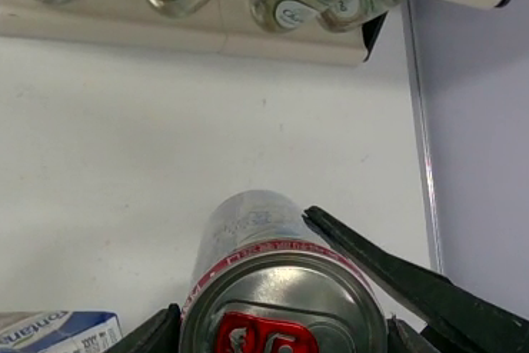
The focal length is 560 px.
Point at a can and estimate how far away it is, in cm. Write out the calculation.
Location: (285, 329)
Opposite edges: (183, 311), (385, 330)
Apparent span = sqrt((385 - 183)^2 + (330 - 311)^2) = 203 px
True span ≈ 4.8 cm
Distance = focal length * true span / apparent span = 560 * 4.8 / 203 = 13.2 cm
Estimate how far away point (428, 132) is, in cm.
90.4
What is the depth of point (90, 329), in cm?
30.1
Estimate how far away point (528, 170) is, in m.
0.823
